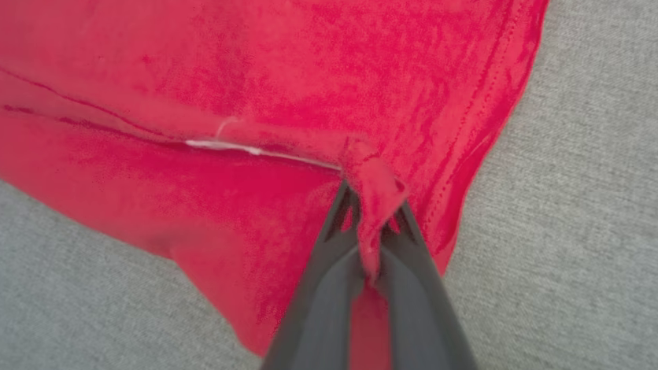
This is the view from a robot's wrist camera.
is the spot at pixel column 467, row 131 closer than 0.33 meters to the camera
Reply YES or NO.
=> YES
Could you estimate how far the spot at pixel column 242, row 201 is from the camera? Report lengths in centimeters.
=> 15.4 centimeters
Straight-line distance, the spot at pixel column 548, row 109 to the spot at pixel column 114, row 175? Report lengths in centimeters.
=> 18.1 centimeters
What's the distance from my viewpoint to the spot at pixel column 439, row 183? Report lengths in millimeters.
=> 133 millimeters
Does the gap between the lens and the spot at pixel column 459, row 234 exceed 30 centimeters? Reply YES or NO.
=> NO
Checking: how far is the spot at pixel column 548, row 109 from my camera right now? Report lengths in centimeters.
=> 13.6 centimeters
